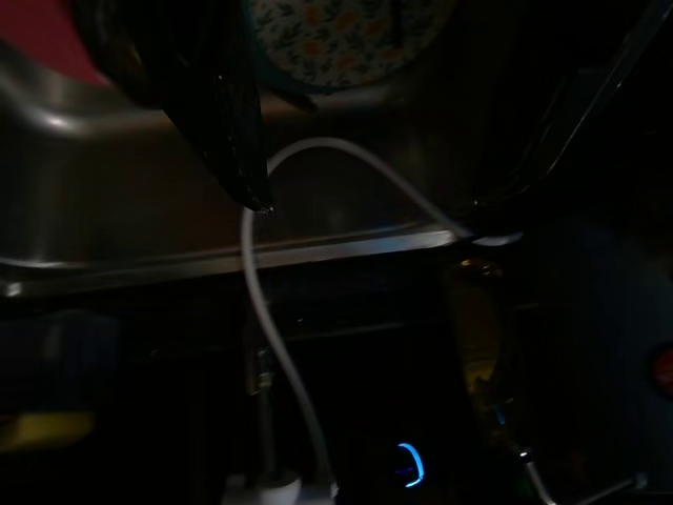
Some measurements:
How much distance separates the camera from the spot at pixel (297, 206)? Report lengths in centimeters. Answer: roughly 48.0 centimeters
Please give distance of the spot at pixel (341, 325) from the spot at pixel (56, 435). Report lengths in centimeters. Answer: roughly 34.1 centimeters
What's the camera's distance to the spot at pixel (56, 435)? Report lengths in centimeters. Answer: roughly 44.9 centimeters
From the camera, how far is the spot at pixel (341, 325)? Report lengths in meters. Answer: roughly 0.547 meters
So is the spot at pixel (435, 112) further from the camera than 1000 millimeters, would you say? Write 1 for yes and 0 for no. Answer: 0
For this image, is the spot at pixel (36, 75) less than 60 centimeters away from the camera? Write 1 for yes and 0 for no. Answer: 1
